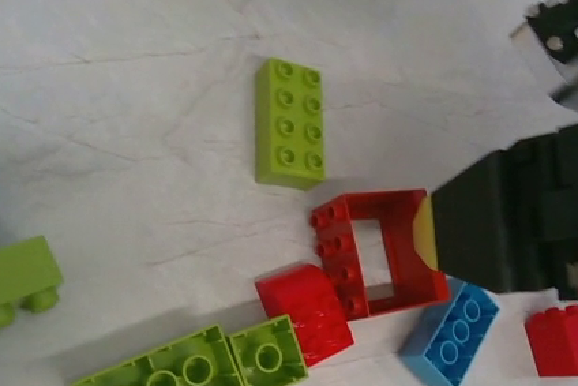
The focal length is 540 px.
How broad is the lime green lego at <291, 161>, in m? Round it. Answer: 0.03m
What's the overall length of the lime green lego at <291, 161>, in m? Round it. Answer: 0.06m
